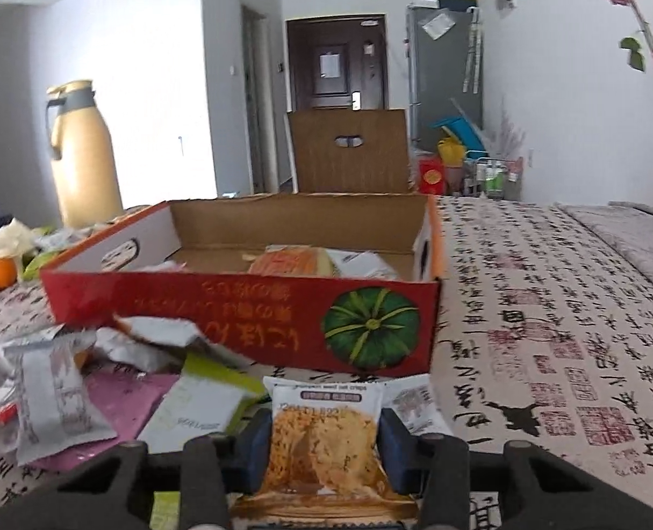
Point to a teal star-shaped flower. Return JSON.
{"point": null}

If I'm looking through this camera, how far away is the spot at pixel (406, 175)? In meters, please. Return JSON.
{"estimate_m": 1.297}

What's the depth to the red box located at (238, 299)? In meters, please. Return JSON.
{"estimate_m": 0.247}

